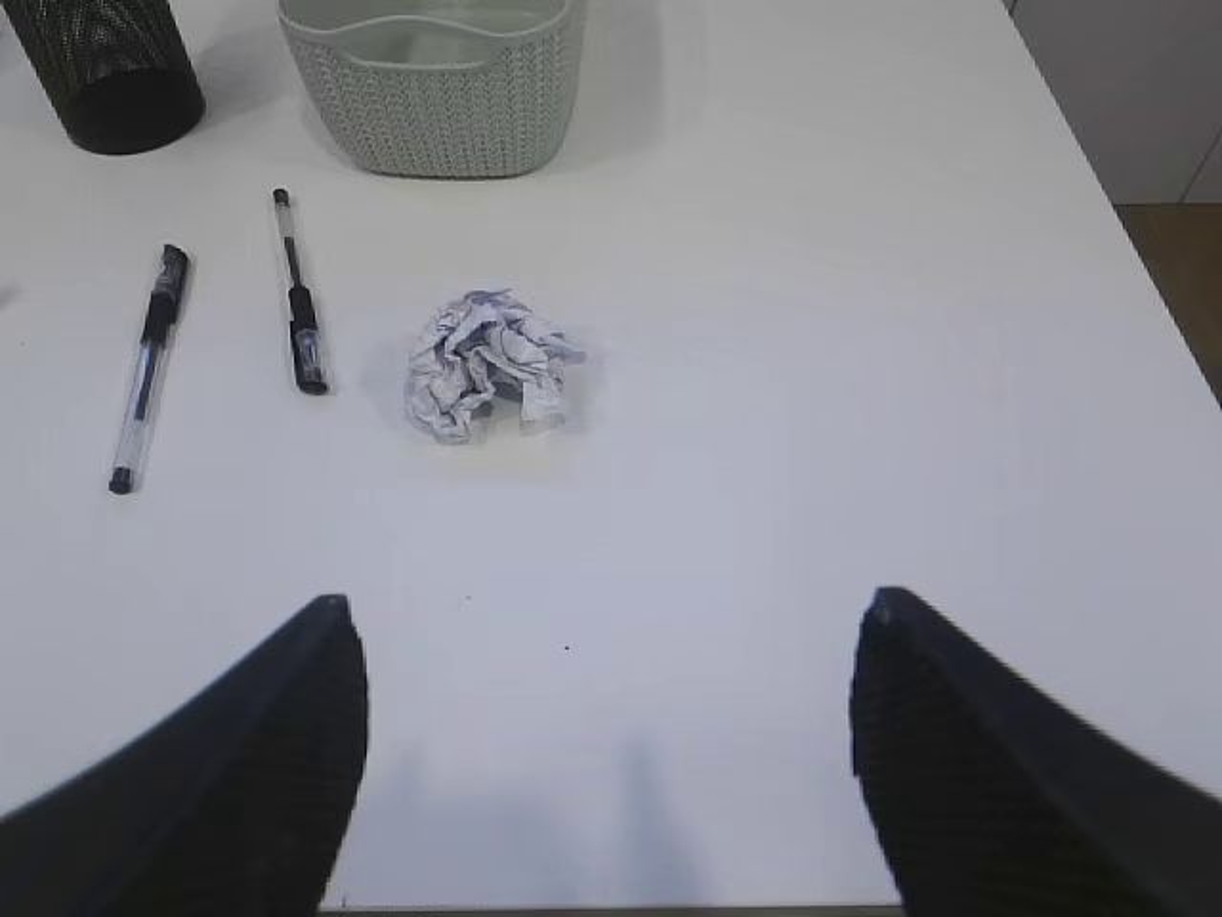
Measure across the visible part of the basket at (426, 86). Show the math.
Real span: about 13.7 cm
Edges: (308, 88), (575, 88)
Span in the image = 575 - 308 = 267 px
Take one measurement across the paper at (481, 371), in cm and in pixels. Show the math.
Real span: about 7.0 cm
Edges: (425, 331), (555, 425)
Span in the image = sqrt((555 - 425)^2 + (425 - 331)^2) = 160 px
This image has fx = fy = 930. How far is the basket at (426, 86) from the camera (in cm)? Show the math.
Distance from the camera = focal length * real span / span in the image = 930 * 13.7 / 267 = 47.7 cm
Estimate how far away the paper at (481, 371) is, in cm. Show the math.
Distance from the camera = focal length * real span / span in the image = 930 * 7.0 / 160 = 40.7 cm
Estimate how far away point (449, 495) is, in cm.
39.5
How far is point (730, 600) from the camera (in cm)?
36.3
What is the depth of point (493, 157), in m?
0.51
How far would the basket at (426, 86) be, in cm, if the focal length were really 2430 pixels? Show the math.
Distance from the camera = focal length * real span / span in the image = 2430 * 13.7 / 267 = 124.7 cm
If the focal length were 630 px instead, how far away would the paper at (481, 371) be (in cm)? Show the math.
Distance from the camera = focal length * real span / span in the image = 630 * 7.0 / 160 = 27.6 cm
